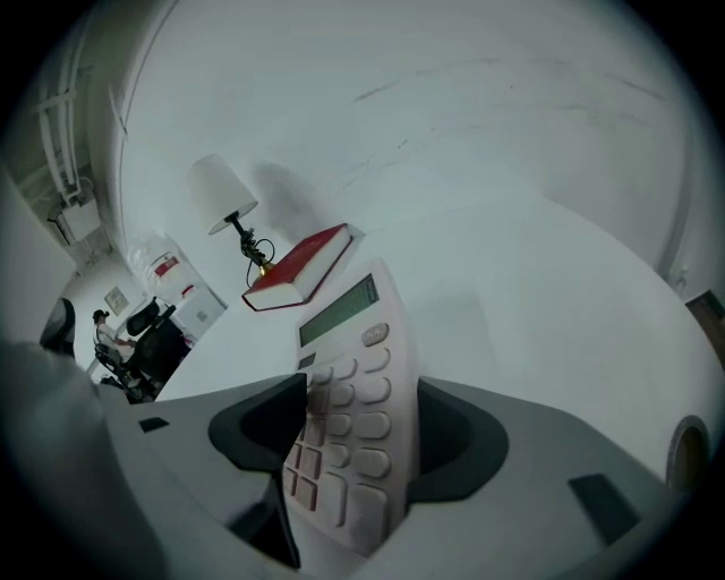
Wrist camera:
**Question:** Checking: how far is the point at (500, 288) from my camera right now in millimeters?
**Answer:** 167 mm.

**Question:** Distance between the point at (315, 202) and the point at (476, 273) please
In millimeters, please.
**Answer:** 420 mm.

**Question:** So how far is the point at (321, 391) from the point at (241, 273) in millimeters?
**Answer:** 840 mm.

